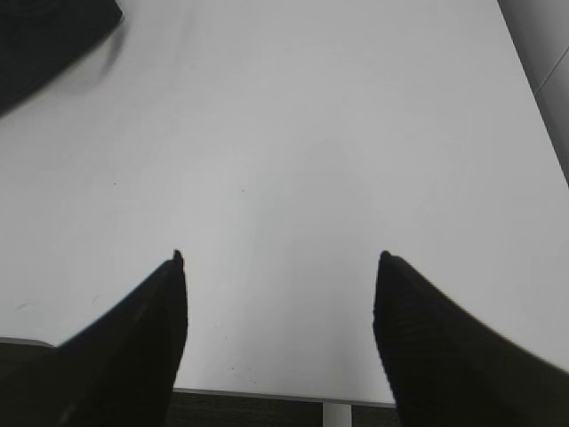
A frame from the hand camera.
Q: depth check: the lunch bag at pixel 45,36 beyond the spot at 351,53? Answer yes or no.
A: no
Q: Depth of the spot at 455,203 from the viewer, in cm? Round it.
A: 41cm
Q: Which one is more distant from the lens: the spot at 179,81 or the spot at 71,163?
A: the spot at 179,81
